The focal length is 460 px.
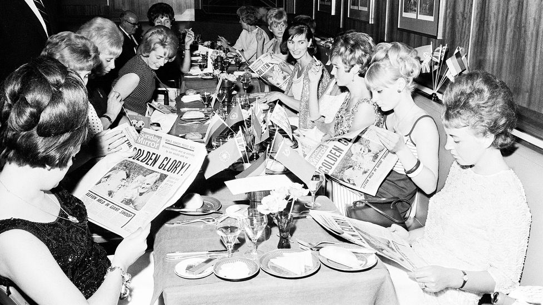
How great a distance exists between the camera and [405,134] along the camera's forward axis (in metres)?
2.37

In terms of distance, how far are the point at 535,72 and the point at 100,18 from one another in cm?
273

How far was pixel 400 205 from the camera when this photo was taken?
2.48 m

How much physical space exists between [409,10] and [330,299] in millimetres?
2913

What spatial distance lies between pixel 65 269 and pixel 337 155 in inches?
54.0

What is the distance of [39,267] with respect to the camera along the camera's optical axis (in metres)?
1.18

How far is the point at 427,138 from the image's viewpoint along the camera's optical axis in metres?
2.26

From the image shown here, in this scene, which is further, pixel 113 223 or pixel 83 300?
pixel 113 223

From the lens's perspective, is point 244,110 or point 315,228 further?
point 244,110

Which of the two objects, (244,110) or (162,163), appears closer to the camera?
(162,163)

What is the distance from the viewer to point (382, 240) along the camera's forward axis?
1548 mm

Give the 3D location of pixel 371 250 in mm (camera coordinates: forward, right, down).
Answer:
(1550, 341, 333)

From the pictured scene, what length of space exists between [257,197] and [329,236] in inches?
12.4

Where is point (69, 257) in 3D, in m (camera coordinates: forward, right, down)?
(1.38, -0.61, 0.32)

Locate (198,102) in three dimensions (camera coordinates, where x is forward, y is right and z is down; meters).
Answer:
(4.11, -0.65, -0.45)

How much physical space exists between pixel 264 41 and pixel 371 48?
4.43 m

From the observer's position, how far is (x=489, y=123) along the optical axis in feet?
5.19

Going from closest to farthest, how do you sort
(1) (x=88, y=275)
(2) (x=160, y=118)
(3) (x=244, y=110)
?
(1) (x=88, y=275) < (3) (x=244, y=110) < (2) (x=160, y=118)

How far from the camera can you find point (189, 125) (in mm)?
3385

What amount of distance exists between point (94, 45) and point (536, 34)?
2246 millimetres

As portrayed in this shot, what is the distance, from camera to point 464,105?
1617mm

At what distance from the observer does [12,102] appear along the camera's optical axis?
128 cm

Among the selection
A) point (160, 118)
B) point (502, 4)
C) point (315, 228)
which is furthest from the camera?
point (160, 118)
